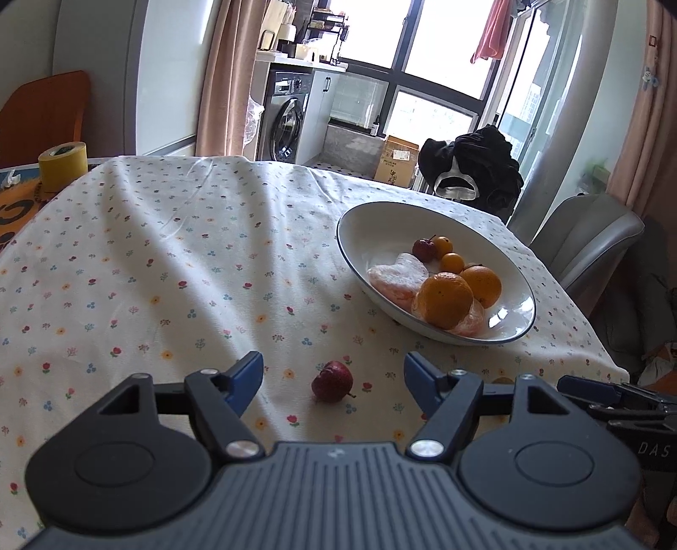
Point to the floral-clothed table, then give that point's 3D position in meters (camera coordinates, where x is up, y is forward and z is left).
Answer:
(169, 262), at (0.015, 0.223, 0.129)

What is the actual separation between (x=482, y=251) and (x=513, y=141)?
1828 mm

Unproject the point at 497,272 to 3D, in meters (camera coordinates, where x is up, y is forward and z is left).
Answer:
(0.011, 0.314, -0.179)

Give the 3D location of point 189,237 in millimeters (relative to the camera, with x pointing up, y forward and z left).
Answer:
(42, 274, 138)

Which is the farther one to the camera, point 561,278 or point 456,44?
point 456,44

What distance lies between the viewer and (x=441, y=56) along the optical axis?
2.02 m

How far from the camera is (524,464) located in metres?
0.05

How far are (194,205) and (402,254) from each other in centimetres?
23.1

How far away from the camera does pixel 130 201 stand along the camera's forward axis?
10.99 inches

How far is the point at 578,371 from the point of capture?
24.8 cm

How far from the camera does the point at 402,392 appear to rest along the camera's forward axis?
200 millimetres

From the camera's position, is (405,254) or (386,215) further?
(386,215)

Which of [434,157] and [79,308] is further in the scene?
[434,157]

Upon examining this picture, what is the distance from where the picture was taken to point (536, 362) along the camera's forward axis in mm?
244

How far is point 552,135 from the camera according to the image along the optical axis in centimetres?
94.2

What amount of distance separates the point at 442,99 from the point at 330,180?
2.46m

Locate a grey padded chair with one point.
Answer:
(593, 241)

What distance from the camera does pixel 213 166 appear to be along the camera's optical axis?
421 millimetres

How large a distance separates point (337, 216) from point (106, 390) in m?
0.30
